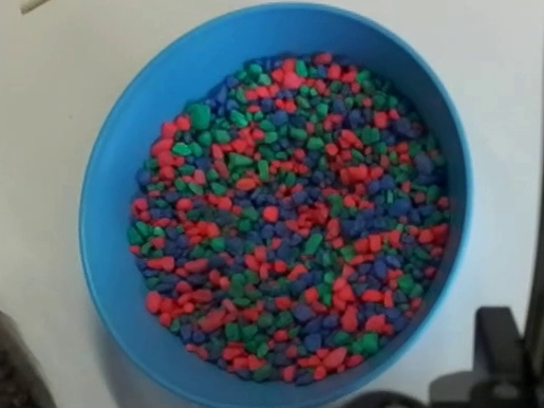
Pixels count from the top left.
1. how wide would u say the light-blue bowl located at x=274, y=29 is
Use cm.
17 cm
2. camera to the light-blue bowl located at x=274, y=29 distance pls
Use cm.
34 cm
